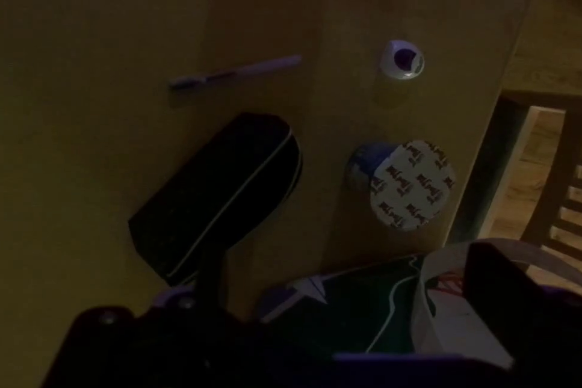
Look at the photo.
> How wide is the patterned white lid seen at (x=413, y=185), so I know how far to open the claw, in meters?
About 0.094 meters across.
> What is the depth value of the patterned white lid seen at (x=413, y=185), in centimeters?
The depth is 45.9 centimeters.
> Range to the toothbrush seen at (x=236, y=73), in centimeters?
Roughly 45.8 centimeters from the viewpoint.
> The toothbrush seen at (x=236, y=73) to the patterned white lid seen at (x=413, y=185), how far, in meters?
Best guess: 0.218 meters.
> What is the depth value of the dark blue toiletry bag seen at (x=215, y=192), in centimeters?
I'd estimate 38.7 centimeters.
